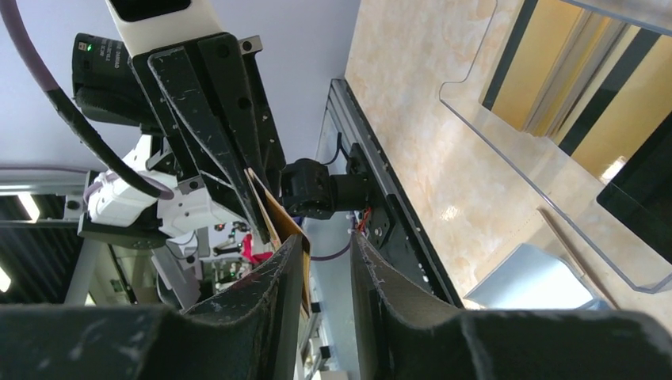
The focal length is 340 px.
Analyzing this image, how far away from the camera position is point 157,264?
0.73 m

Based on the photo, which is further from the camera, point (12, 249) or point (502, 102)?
point (12, 249)

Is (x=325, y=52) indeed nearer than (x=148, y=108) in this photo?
No

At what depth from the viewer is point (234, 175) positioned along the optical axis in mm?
191

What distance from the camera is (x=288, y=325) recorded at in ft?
0.32

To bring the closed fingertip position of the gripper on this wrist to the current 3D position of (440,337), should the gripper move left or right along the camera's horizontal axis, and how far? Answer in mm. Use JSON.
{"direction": "right", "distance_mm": 16}

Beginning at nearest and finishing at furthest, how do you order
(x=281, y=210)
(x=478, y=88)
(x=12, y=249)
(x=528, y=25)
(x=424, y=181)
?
(x=281, y=210) < (x=528, y=25) < (x=478, y=88) < (x=424, y=181) < (x=12, y=249)

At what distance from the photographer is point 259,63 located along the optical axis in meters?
0.71

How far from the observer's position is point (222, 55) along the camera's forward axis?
201 mm

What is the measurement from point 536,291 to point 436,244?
0.14 meters

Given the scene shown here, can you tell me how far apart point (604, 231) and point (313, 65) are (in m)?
0.64

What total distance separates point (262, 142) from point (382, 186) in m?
0.33

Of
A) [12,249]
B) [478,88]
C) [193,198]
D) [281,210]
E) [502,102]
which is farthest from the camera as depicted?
[12,249]

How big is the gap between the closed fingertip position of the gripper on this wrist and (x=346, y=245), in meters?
0.56

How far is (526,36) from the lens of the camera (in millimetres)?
238

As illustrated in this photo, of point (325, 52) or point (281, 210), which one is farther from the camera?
point (325, 52)

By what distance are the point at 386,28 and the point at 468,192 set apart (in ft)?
0.98

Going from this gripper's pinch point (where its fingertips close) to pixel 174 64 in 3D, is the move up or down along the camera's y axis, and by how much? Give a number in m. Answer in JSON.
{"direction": "up", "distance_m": 0.093}

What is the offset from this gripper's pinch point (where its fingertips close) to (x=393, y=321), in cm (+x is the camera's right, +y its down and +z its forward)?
(1.4, 0.1, -9.2)

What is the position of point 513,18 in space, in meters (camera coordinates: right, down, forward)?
(0.140, -0.137, 0.268)

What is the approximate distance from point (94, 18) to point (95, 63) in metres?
0.45

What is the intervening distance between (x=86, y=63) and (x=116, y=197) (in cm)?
21.7

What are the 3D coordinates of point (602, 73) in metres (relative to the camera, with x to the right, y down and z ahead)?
(0.168, -0.075, 0.214)

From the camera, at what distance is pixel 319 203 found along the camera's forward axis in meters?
0.52

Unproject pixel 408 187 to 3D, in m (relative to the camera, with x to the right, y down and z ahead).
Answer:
(0.098, -0.007, 0.467)

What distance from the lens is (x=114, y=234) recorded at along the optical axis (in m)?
0.46

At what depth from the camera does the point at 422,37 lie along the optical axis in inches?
16.42
